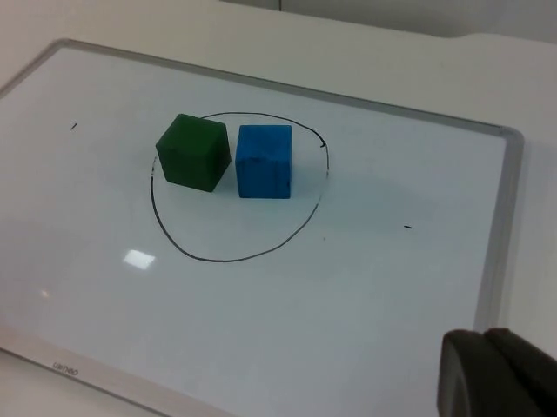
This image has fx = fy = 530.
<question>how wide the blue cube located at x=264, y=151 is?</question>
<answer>About 50 mm</answer>
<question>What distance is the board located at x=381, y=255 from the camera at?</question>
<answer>About 466 mm</answer>
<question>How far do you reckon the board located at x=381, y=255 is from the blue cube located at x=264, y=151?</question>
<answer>About 140 mm</answer>
